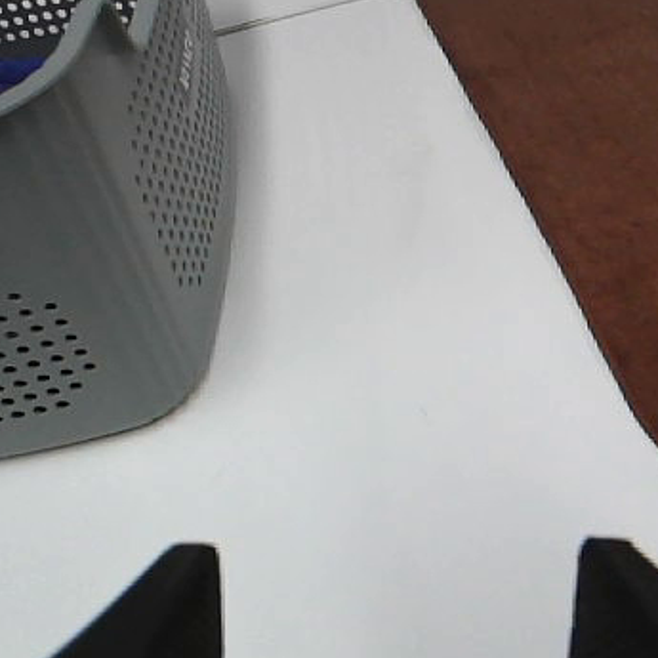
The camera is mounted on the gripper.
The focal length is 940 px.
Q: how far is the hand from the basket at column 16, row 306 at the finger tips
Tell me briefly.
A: 303 millimeters in a straight line.
